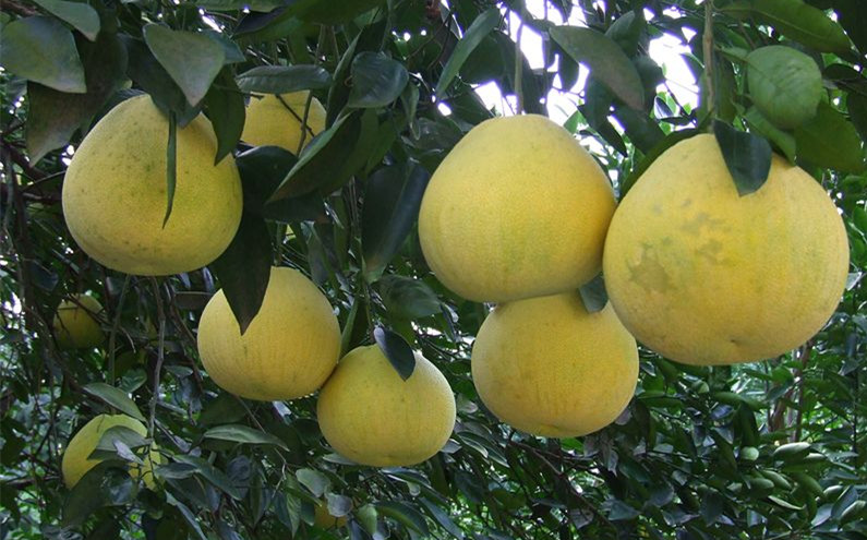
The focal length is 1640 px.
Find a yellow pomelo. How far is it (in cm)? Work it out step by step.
Pixel: (724, 259)
Edge pixels: (606, 248), (846, 270)
Apparent size = √((846 − 606)² + (270 − 248)²) = 241 px
Actual size ≈ 15.9 cm
Depth = focal length × actual size ÷ apparent size = 1640 × 15.9 ÷ 241 = 108.2 cm
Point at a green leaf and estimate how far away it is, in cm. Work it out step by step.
Pixel: (74, 107)
Edge pixels: (27, 152), (122, 44)
Apparent size = √((122 − 27)² + (152 − 44)²) = 144 px
Actual size ≈ 10.9 cm
Depth = focal length × actual size ÷ apparent size = 1640 × 10.9 ÷ 144 = 124.1 cm
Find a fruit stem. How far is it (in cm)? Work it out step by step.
Pixel: (519, 64)
Edge pixels: (518, 114), (521, 3)
Apparent size = √((521 − 518)² + (114 − 3)²) = 111 px
Actual size ≈ 8.3 cm
Depth = focal length × actual size ÷ apparent size = 1640 × 8.3 ÷ 111 = 122.6 cm
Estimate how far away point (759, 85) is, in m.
1.124
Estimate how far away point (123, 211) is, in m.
1.266
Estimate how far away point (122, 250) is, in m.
1.285
